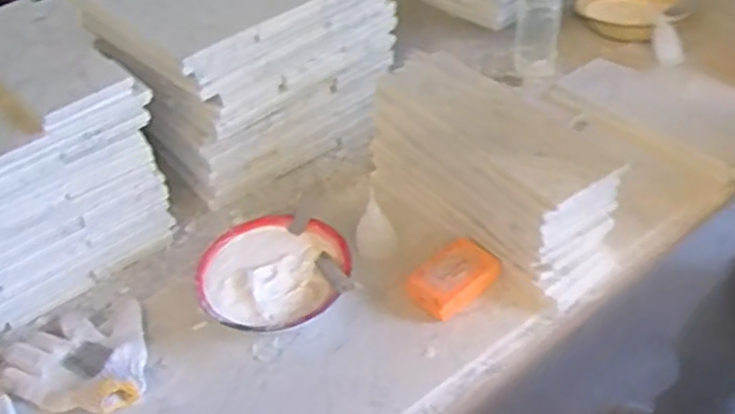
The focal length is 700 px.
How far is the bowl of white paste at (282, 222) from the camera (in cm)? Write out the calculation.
Opposite edges: (195, 273), (351, 273)
True size ≈ 18.0 cm
Apparent size = 351 − 195 = 156 px
Depth = focal length × true size ÷ apparent size = 700 × 18.0 ÷ 156 = 80.8 cm
